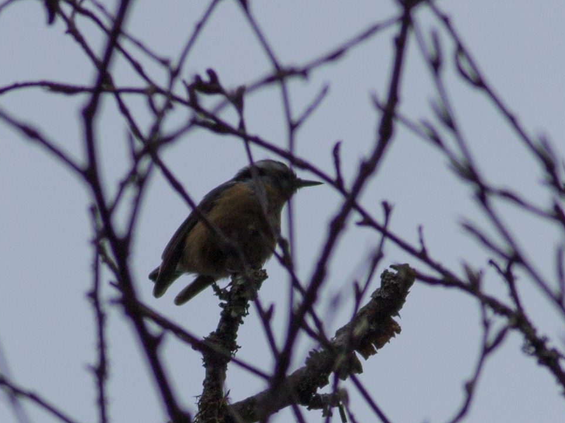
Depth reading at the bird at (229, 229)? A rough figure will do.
0.70 m.
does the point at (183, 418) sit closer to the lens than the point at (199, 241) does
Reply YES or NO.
YES.
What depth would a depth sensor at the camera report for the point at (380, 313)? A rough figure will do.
0.52 m.
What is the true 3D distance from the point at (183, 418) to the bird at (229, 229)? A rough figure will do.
0.38 m.
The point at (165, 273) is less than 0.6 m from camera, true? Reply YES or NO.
NO.
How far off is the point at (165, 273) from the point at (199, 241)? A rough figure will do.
0.05 m.
